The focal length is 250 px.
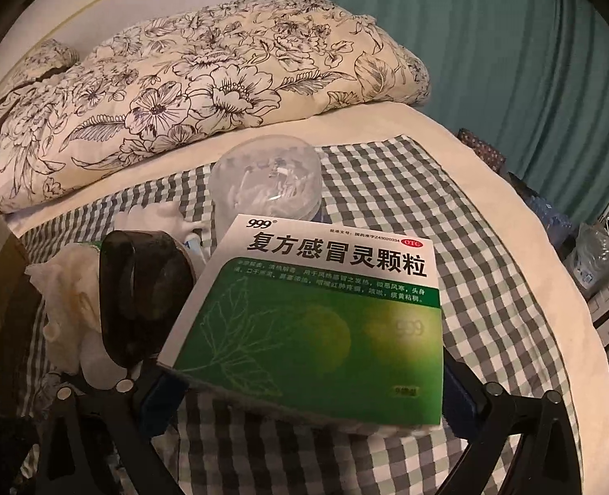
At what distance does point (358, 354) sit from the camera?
0.234 feet

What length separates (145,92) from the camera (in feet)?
0.893

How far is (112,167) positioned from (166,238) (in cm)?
29.7

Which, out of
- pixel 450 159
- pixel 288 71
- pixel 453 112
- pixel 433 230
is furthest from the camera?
pixel 453 112

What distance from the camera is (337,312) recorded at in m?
0.082

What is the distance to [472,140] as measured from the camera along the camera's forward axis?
1.275m

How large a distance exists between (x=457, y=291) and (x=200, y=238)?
20.9 centimetres

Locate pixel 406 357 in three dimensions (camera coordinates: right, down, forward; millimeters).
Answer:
(32, 34, 70)

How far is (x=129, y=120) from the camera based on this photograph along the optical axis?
270mm

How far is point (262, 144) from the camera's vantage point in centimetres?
13.9

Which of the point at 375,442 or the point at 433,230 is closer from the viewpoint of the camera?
the point at 375,442

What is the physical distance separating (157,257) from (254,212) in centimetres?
5.9

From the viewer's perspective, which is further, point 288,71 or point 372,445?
point 288,71

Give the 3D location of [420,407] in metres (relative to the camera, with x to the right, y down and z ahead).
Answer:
(0.034, 0.047, 0.058)

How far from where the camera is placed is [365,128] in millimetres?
341

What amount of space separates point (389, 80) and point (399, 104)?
7.2 centimetres

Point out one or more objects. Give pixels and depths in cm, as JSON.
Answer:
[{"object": "green medicine box", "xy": [311, 334], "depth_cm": 7.7}]

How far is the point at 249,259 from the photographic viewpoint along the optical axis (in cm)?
9.8
